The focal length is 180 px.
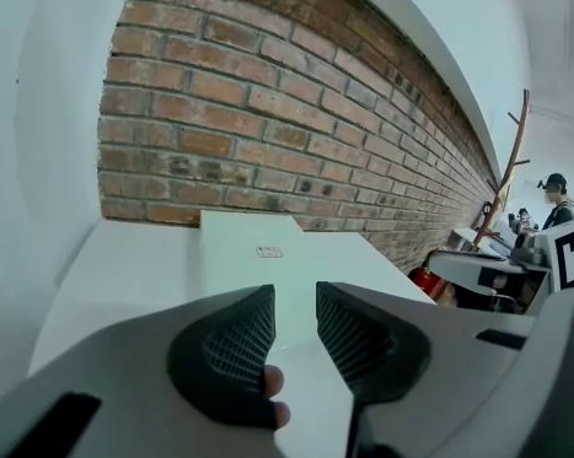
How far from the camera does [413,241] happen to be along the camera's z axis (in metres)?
1.002

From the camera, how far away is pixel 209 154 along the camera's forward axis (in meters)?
0.356

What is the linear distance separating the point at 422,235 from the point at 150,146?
1.347 metres

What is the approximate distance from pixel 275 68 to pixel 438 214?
1247 millimetres

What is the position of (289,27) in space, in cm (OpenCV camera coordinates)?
(0.4, -41.8, 25.4)

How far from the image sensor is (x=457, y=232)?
1326mm

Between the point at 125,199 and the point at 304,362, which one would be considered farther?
the point at 125,199

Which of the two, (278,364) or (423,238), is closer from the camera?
(278,364)

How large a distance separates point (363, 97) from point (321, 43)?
187 millimetres

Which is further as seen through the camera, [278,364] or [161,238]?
[161,238]

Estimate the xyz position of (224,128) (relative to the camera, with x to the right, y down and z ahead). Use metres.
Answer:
(-0.132, -0.205, 0.338)

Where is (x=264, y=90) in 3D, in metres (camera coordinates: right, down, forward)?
(-0.048, -0.288, 0.322)

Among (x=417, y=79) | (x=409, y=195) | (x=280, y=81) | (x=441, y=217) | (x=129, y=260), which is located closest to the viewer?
(x=129, y=260)

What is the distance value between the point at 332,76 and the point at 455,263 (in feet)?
1.494

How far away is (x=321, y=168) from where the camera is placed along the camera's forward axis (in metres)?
0.486

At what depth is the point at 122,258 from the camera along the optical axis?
282 millimetres

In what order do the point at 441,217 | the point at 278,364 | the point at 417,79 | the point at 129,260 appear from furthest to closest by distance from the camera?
the point at 441,217, the point at 417,79, the point at 129,260, the point at 278,364

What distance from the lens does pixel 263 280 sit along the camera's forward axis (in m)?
0.289

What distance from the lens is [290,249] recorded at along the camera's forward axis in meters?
0.375

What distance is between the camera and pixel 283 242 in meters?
0.391

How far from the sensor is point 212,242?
12.87 inches

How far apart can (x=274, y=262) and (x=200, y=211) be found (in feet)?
0.676

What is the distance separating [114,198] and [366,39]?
2.401 ft
